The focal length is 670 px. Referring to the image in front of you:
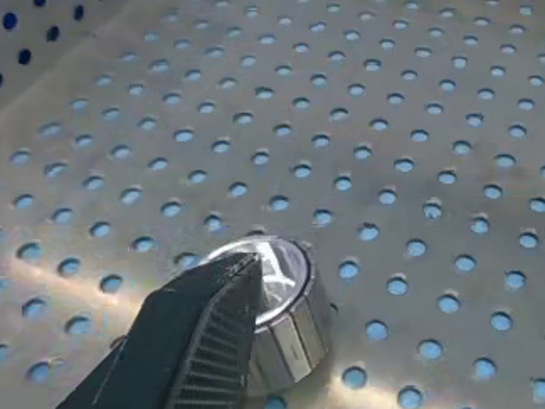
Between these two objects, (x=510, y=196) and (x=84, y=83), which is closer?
(x=510, y=196)

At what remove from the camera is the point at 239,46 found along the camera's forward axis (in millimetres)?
280

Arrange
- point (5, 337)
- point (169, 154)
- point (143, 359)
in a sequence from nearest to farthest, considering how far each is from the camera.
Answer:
point (143, 359), point (5, 337), point (169, 154)

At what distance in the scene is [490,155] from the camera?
228 mm

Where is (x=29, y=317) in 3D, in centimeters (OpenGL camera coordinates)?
(-6.9, -3.2, -20.2)

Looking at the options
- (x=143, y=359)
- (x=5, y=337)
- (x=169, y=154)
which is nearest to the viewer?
(x=143, y=359)

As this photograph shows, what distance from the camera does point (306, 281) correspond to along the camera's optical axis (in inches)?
6.50

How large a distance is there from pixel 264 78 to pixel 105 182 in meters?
0.075

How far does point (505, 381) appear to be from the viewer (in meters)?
0.173

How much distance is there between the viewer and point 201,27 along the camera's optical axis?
0.291 meters

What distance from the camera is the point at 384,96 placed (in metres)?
0.252

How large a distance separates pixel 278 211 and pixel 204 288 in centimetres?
13.7

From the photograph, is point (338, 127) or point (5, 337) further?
point (338, 127)

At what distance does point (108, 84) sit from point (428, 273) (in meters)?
0.149

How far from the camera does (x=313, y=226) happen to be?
8.50 inches

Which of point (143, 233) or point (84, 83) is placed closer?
point (143, 233)

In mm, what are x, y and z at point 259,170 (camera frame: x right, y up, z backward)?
(-4, 12, -233)

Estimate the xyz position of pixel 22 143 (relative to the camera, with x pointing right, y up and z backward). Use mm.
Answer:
(-89, 22, -253)

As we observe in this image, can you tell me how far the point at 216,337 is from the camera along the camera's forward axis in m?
0.082

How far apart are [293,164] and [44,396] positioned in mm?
106

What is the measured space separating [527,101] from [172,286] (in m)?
0.198

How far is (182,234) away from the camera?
8.62 inches
